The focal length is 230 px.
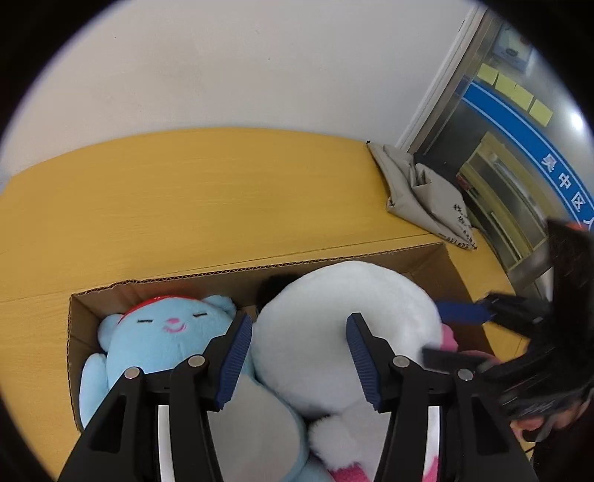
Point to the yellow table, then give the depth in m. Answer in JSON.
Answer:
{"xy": [223, 192], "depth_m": 0.366}

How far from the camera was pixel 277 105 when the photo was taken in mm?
519

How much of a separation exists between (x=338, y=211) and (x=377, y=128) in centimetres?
49.5

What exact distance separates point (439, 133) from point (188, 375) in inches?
40.68

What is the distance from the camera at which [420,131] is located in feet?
2.354

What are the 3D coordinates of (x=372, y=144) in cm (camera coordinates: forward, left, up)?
(63.9, -24.4, 35.5)

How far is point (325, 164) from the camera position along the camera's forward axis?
0.521 m

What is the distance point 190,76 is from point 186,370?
581 mm

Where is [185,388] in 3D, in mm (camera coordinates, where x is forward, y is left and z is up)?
(62, 38, -45)

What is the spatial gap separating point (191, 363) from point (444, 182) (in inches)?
29.56

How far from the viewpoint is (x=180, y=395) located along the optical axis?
58mm

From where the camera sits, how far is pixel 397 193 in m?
0.480

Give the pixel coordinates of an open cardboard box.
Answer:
(74, 326)

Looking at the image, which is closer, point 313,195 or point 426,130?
point 313,195

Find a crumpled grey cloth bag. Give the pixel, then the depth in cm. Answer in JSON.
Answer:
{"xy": [420, 192], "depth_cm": 48.7}

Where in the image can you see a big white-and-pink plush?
[334,319]

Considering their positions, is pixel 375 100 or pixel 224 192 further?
pixel 375 100

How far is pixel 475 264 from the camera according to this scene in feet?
1.640

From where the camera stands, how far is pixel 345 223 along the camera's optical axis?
1.342 feet

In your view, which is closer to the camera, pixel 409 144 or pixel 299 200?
pixel 299 200

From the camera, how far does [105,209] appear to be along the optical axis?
0.282 metres

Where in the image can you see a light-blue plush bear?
[163, 333]
